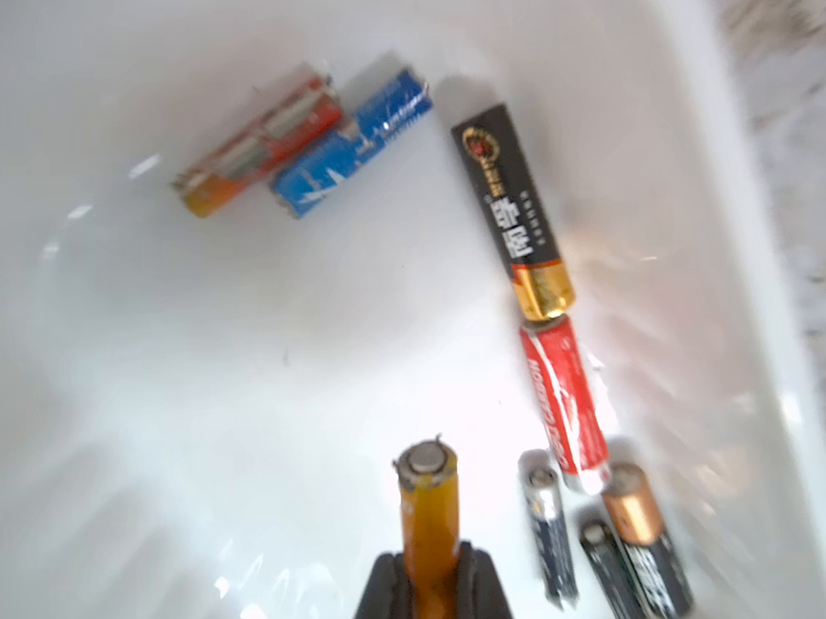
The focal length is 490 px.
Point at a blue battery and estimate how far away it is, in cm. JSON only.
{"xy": [338, 153], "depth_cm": 11.5}
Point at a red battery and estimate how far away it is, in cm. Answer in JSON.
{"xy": [551, 343], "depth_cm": 12.7}
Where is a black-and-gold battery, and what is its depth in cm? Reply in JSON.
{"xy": [627, 496], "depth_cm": 14.2}
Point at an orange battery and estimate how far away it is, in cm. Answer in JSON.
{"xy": [425, 466], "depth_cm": 8.5}
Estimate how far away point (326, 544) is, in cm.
15.3
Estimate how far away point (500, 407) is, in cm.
14.2
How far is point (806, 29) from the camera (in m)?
0.120
